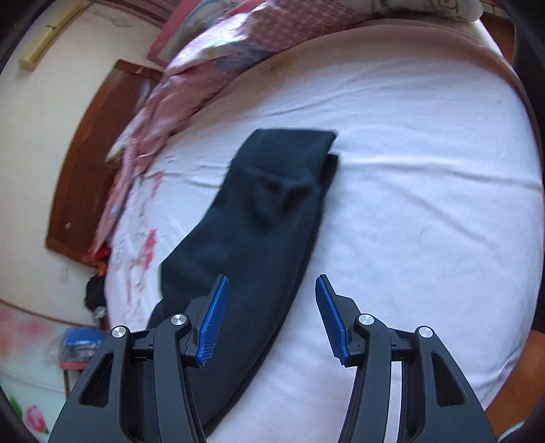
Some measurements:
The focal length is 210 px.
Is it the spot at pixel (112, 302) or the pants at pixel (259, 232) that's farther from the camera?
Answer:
the spot at pixel (112, 302)
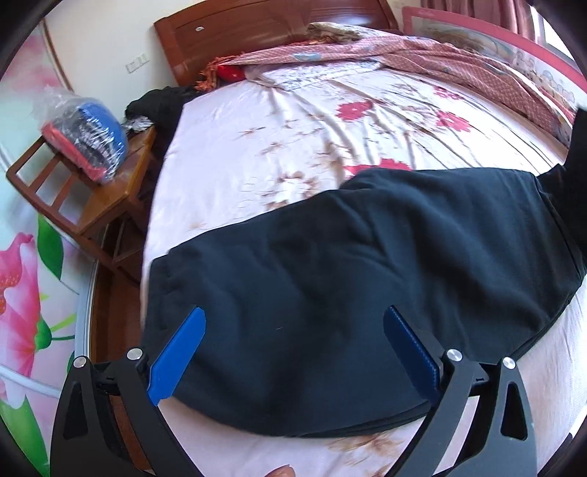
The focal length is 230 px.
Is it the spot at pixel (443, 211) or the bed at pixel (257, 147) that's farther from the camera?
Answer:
the bed at pixel (257, 147)
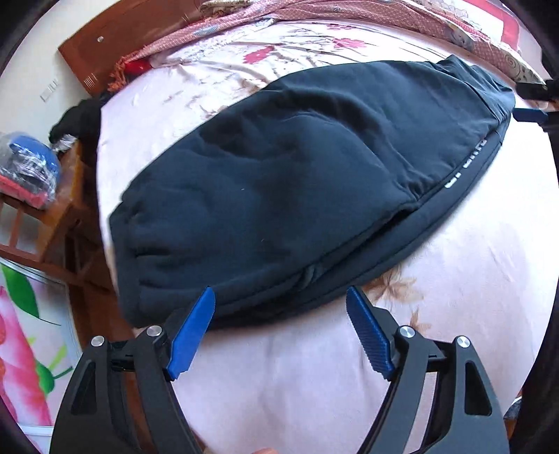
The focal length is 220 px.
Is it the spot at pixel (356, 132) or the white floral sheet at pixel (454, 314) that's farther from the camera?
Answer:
the spot at pixel (356, 132)
